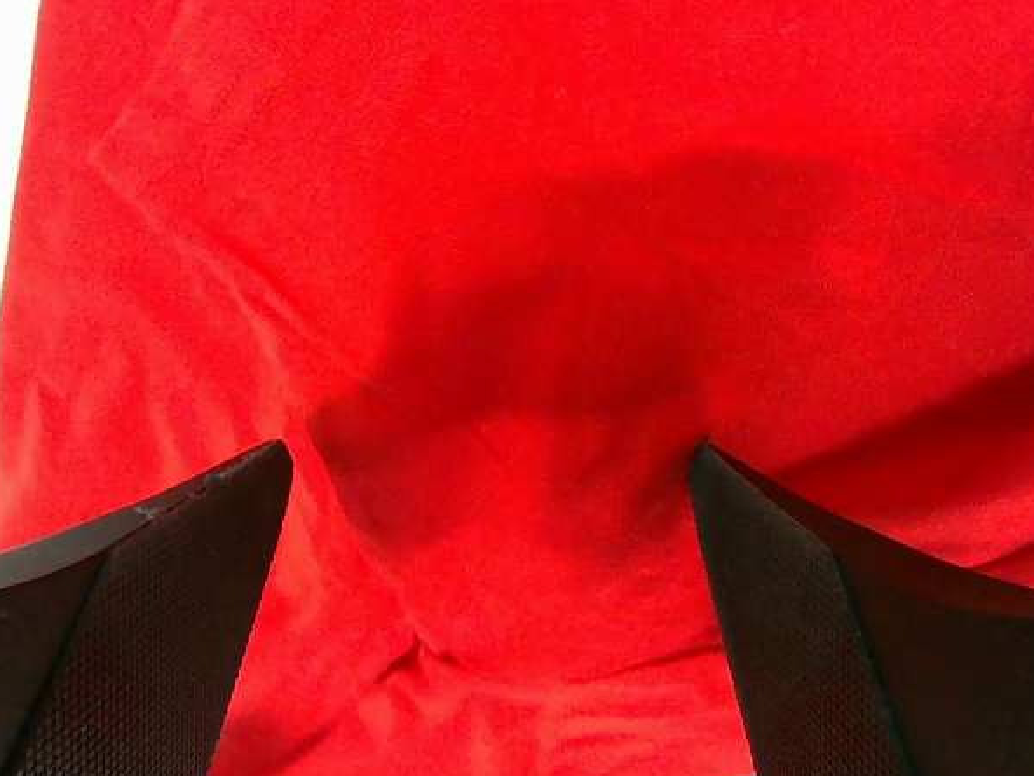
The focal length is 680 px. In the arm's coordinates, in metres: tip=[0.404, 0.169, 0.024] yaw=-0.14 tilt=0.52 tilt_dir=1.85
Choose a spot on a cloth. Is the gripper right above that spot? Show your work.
Cloth: pixel (499, 185)
Spot straight below the gripper: (488, 452)
Error right in the picture: about 0.002 m
Error up in the picture: about 0.058 m
Picture right, in the arm's axes = (cos(yaw), sin(yaw)) = (cos(-0.14), sin(-0.14)) = (0.990, -0.140)
Picture up, in the arm's axes = (-sin(yaw), cos(yaw)) = (0.140, 0.990)
Move = error right * picture right + error up * picture up = 0.002 * (0.990, -0.140) + 0.058 * (0.140, 0.990) = (0.010, 0.057) m
Goal = tip + move = (0.404, 0.169) + (0.010, 0.057) = (0.414, 0.226) m
Length of the move = sqrt(0.010^2 + 0.057^2) = 0.058 m
Lined up (within 0.02 m)? 0.058 >= 0.02, so no
